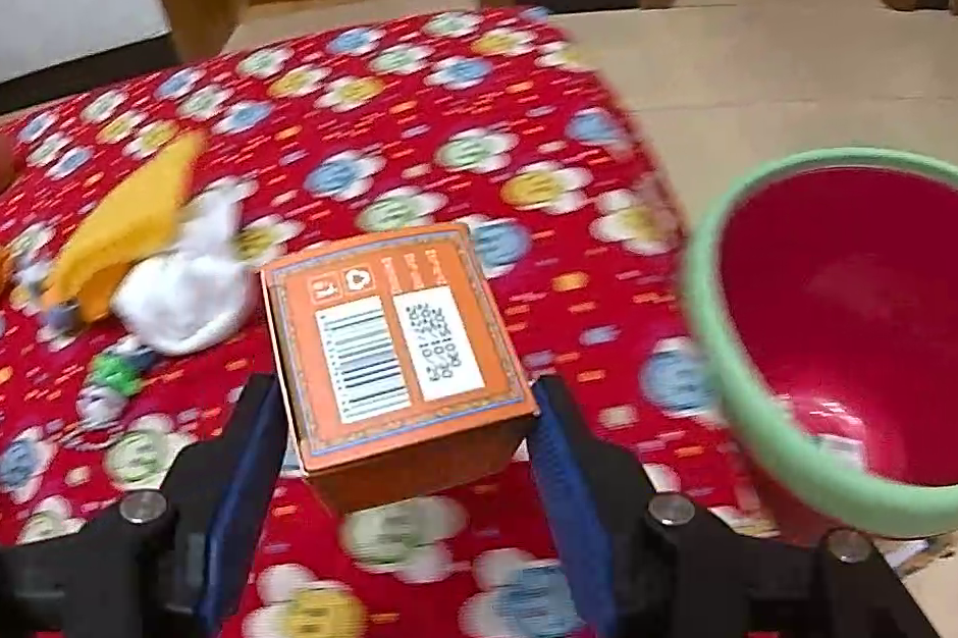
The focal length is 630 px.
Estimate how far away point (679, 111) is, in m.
1.213
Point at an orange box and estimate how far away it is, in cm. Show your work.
Location: (404, 380)
Edges: (284, 392), (507, 334)
Span in the image = √((507 − 284)² + (392 − 334)²) = 230 px
Actual span ≈ 4.1 cm
Distance from the camera = focal length × actual span / span in the image = 630 × 4.1 / 230 = 11.2 cm
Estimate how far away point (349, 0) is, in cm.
187.1
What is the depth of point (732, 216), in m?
0.315
